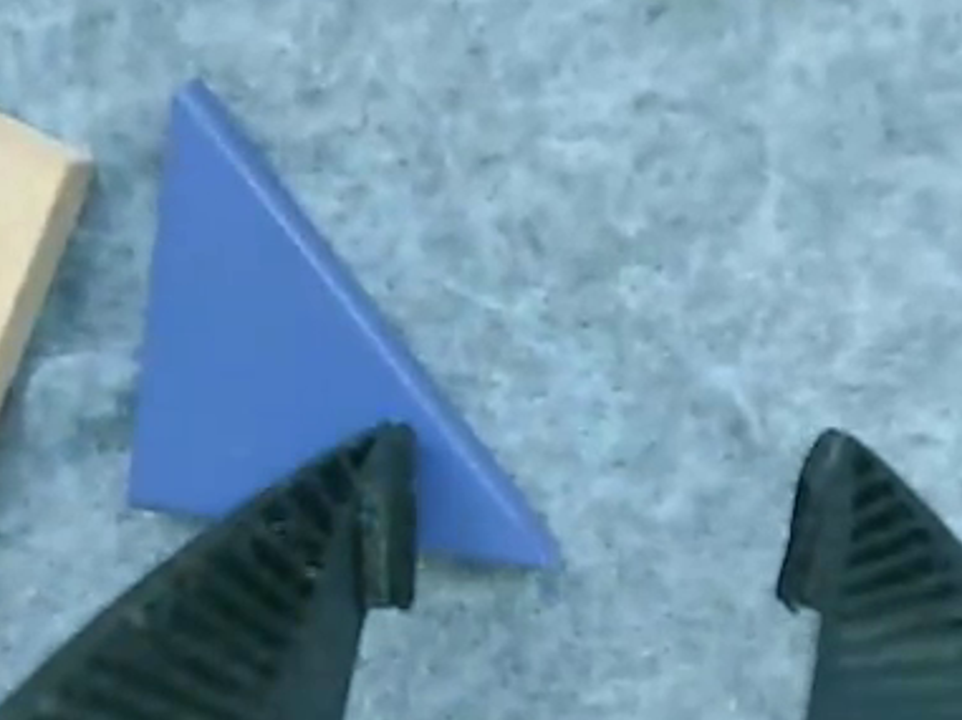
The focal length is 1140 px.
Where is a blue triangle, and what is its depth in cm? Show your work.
Position in the image: (246, 322)
Edges: (135, 506), (381, 317)
Size in the image = sqrt((381 - 135)**2 + (506 - 317)**2) = 310 px
Real size ~ 3.6 cm
Depth = focal length * real size / size in the image = 1140 * 3.6 / 310 = 13.2 cm
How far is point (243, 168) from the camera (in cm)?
12.3
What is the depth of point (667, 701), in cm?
13.6
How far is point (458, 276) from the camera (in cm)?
13.0
